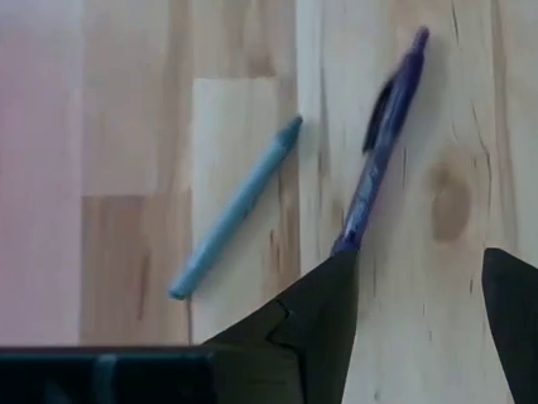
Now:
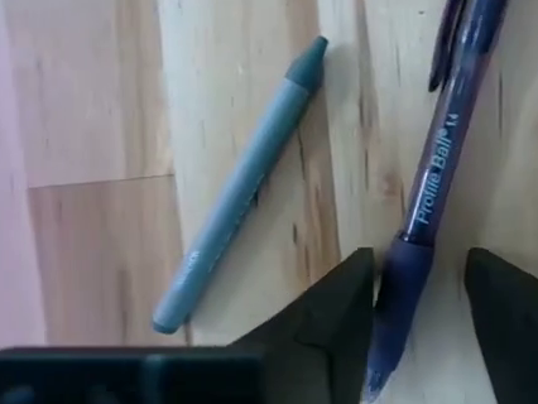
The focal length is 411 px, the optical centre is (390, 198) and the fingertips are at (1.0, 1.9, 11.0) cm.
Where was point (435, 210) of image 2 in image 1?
[361, 225]
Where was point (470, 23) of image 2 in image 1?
[388, 116]
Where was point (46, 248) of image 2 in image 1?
[90, 238]
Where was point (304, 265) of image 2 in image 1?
[276, 255]
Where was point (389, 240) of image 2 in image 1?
[332, 242]
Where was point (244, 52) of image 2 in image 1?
[246, 121]
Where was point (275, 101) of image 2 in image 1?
[264, 153]
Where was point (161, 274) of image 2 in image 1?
[176, 259]
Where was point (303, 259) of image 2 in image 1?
[275, 252]
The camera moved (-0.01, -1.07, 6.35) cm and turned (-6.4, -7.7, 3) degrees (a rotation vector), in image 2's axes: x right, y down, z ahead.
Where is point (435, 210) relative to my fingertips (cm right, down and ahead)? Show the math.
Match in image 1: (361, 225)
Lens distortion: small
Corrected for the turn = (361, 225) rotated by (6.4, 7.7, -3) degrees = (417, 179)
Shift in y = 179 - 210 = -31 px
Pixels from centre = 179 - 198 = -19 px
Depth = (focal length × move down - pixels from centre × move ahead) / shift = (411 × (-1.07) - (-19) × 6.35) / (-31) = (-439.77 - (-120.65)) / (-31) = -319.12 / (-31) = 10.3 cm
Right of the camera = (x - centre x) × depth / focal length = (435 - 390) × 10.3 / 411 = 1.1 cm
Down from the camera = (y - centre y) × depth / focal length = (210 - 198) × 10.3 / 411 = 0.3 cm
Offset = (right, down, depth) - fingertips = (1.1, 0.3, 10.3) - (1.0, 1.9, 11.0) = (0.1, -1.6, -0.7) cm
Is that point where the fingertips would close? maybe
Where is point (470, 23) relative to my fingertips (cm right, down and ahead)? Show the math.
Match in image 1: (388, 116)
Lens distortion: small
Corrected for the turn = (388, 116) rotated by (6.4, 7.7, -3) degrees = (439, 65)
Shift in y = 65 - 23 = 42 px
Pixels from centre = 65 - 198 = -133 px
Depth = (focal length × move down - pixels from centre × move ahead) / shift = (411 × (-1.07) - (-133) × 6.35) / 42 = (-439.77 - (-844.55)) / 42 = 404.78 / 42 = 9.6 cm
Right of the camera = (x - centre x) × depth / focal length = (470 - 390) × 9.6 / 411 = 1.9 cm
Down from the camera = (y - centre y) × depth / focal length = (23 - 198) × 9.6 / 411 = -4.1 cm
Offset = (right, down, depth) - fingertips = (1.9, -4.1, 9.6) - (1.0, 1.9, 11.0) = (0.9, -6.0, -1.4) cm
Is that point where the fingertips would close? no
